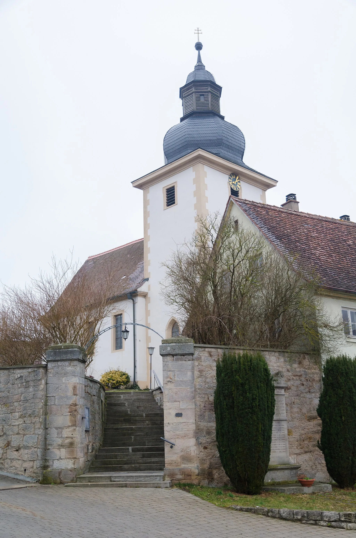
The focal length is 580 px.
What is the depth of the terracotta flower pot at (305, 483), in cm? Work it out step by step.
Edge pixels: (298, 480), (315, 480)
Physical size ≈ 33.9 cm
Apparent size = 315 - 298 = 17 px
Depth = focal length · physical size / apparent size = 580 · 33.9 / 17 = 1156.6 cm
